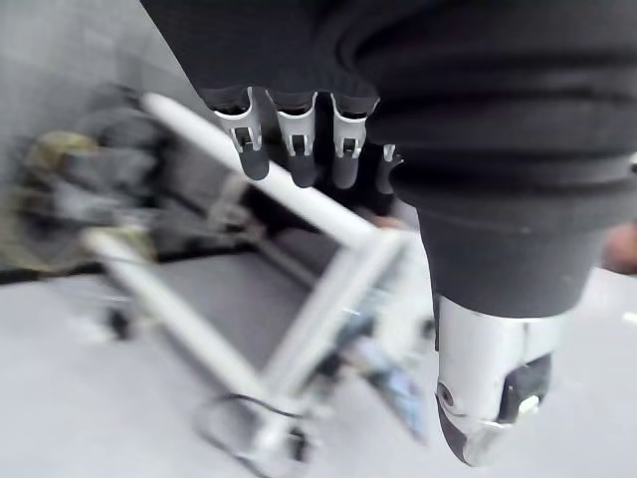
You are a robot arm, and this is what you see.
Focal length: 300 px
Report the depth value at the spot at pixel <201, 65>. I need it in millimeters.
84 millimeters.
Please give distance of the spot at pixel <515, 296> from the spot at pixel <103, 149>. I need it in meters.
0.821 meters.
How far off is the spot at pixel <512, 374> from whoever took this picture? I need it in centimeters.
9.7 centimeters.
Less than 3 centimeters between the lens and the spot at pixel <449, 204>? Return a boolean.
False
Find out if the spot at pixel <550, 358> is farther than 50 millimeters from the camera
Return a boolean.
True
